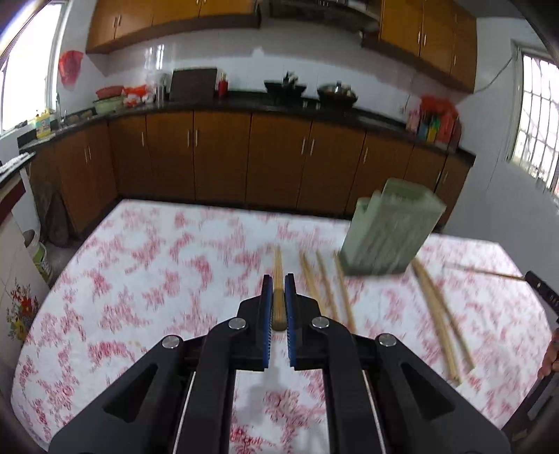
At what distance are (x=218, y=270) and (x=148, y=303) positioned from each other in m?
0.112

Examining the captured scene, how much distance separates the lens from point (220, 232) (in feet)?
1.186

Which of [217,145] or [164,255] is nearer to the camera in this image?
[164,255]

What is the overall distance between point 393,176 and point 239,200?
1.171 m

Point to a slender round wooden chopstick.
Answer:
(278, 279)

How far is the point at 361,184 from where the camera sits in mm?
1476

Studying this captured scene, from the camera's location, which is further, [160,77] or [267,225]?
[160,77]

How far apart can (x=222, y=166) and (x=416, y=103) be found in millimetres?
1915

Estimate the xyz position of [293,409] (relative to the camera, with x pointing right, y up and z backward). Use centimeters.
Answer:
(1.4, -17.9, -15.5)

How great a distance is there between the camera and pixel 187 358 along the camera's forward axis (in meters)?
0.061

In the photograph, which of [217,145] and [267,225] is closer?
[267,225]

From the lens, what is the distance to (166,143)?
4.144 feet

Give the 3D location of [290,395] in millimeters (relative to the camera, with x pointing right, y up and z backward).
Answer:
(11, -169, -169)

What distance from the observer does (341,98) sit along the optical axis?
1292mm

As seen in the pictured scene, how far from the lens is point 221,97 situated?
151.7cm

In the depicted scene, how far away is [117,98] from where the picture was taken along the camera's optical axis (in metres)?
1.254

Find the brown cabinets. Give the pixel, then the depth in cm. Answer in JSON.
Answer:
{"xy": [224, 157], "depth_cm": 135.3}

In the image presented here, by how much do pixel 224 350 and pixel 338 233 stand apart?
36.9 cm

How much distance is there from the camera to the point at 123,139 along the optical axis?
1.199m
